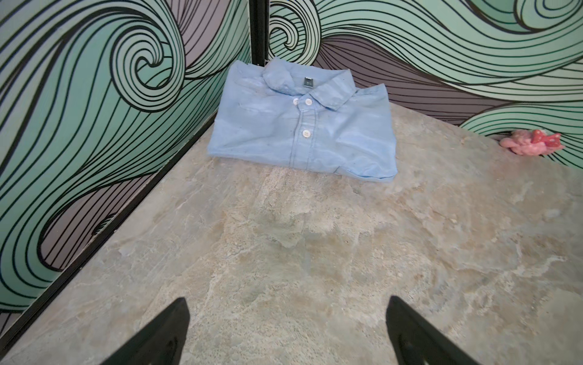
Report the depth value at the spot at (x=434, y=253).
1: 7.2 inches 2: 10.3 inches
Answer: 2
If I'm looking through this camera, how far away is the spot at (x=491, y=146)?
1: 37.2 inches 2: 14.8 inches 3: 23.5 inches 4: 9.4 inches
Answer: 2
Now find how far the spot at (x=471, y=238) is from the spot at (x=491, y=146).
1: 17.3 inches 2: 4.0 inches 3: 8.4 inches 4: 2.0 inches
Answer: 3
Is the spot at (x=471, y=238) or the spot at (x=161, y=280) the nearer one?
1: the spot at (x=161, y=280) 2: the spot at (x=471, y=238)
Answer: 1
